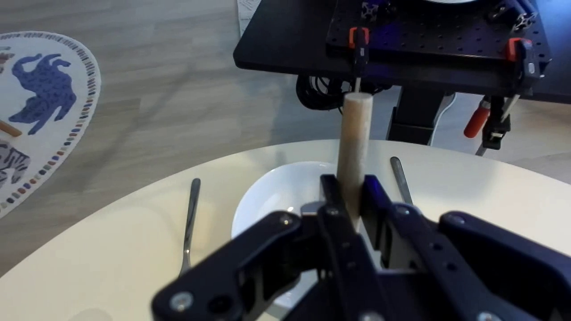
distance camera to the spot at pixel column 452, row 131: 144.4 cm
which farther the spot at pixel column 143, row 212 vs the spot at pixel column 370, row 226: The spot at pixel column 143, row 212
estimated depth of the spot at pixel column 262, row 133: 150.3 cm
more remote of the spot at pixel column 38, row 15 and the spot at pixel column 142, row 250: The spot at pixel column 38, row 15
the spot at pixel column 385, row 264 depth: 13.1 cm
